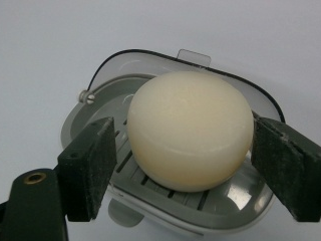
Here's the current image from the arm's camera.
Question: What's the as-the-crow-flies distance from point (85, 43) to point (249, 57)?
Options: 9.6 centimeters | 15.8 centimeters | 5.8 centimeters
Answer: 15.8 centimeters

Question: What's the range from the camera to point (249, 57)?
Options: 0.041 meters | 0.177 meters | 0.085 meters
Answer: 0.177 meters

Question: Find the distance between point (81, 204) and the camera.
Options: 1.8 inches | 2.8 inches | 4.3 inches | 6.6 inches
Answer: 2.8 inches

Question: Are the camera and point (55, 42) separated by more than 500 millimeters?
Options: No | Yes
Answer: No

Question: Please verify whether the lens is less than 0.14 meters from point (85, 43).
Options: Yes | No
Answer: No

